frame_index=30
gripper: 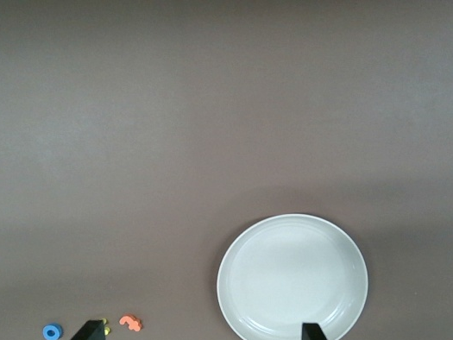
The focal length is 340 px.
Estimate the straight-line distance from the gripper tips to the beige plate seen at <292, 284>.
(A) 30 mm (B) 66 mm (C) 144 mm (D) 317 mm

D

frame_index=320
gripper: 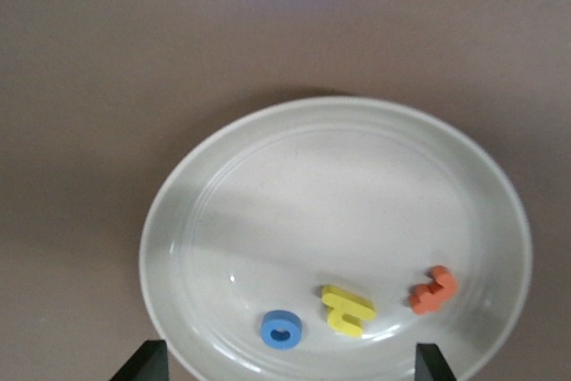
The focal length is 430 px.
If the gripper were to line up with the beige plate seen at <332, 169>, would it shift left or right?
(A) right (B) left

A

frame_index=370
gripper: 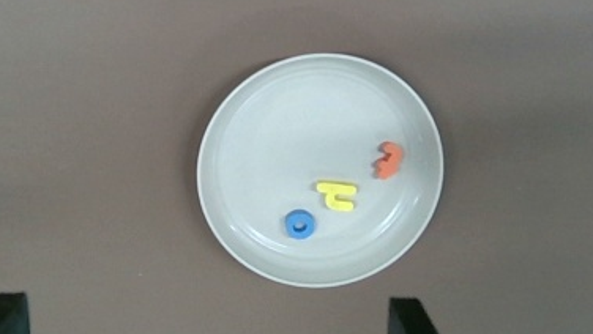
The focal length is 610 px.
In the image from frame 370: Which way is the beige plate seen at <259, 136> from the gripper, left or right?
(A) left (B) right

B

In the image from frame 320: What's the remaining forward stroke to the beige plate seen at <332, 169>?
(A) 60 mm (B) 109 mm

A

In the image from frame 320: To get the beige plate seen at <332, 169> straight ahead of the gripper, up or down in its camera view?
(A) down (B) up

B

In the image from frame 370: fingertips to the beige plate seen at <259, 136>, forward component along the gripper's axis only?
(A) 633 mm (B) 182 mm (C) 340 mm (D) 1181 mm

C

